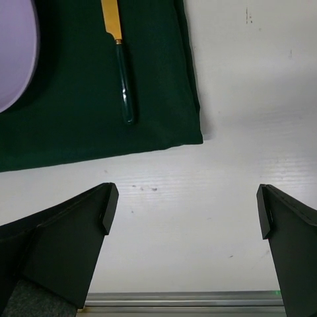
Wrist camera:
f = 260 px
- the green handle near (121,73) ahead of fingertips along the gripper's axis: 15.3 cm
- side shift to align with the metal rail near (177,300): 2.2 cm left
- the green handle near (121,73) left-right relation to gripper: Left
